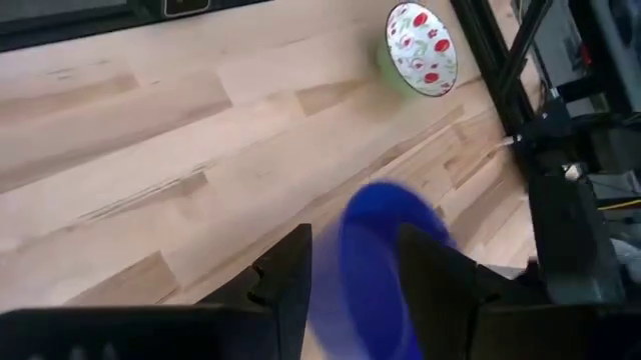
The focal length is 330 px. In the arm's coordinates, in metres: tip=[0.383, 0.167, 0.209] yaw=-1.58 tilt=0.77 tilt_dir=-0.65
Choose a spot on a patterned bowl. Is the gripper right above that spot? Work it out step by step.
Patterned bowl: at (419, 49)
Where the gripper would land: (218, 248)
Error right in the image ~ 0.239 m
Error up in the image ~ 0.273 m
Image right, in the arm's axes = (cos(yaw), sin(yaw)) = (cos(-1.58), sin(-1.58)) = (-0.009, -1.000)
Image up, in the arm's axes = (-sin(yaw), cos(yaw)) = (1.000, -0.009)
Move = error right * image right + error up * image up = 0.239 * (-0.009, -1.000) + 0.273 * (1.000, -0.009) = (0.271, -0.241) m
Goal = tip + move = (0.383, 0.167) + (0.271, -0.241) = (0.654, -0.074) m
Length of the move = sqrt(0.271**2 + (-0.241)**2) = 0.363 m
Lined up (within 0.02 m)? 0.363 >= 0.02, so no
